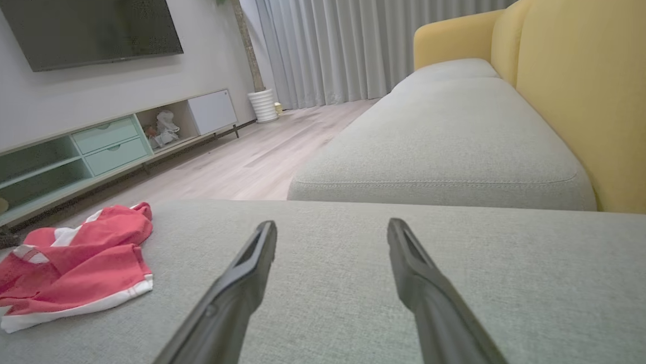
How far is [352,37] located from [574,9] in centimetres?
323.4

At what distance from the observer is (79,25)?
6.293 ft

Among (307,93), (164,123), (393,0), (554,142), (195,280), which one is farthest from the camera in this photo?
(307,93)

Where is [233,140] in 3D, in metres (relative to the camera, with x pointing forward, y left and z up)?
(2.922, 0.928, 0.430)

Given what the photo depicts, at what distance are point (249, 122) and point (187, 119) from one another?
1158 millimetres

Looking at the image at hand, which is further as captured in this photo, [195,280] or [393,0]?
[393,0]

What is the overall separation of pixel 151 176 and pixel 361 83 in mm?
2675

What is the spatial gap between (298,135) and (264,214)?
2244 mm

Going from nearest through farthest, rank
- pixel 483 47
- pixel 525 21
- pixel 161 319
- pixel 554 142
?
1. pixel 161 319
2. pixel 554 142
3. pixel 525 21
4. pixel 483 47

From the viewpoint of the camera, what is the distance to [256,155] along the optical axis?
2187 mm

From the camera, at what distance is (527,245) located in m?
0.22

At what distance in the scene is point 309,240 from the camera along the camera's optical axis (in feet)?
0.96

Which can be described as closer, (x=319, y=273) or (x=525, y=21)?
(x=319, y=273)

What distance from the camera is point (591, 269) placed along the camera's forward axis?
18.5 centimetres

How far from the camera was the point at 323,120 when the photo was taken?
2981 mm

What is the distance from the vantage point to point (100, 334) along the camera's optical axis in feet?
0.73

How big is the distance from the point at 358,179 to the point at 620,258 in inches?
15.05

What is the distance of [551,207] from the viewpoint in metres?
0.40

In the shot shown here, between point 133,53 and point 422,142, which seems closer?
point 422,142

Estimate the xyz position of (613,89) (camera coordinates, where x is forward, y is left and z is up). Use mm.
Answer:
(401, -440, 142)

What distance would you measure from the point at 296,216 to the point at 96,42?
2.53 metres

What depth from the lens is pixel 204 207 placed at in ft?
1.56

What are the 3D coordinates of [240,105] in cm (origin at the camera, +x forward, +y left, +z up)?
(348.9, 100.8, 93.4)
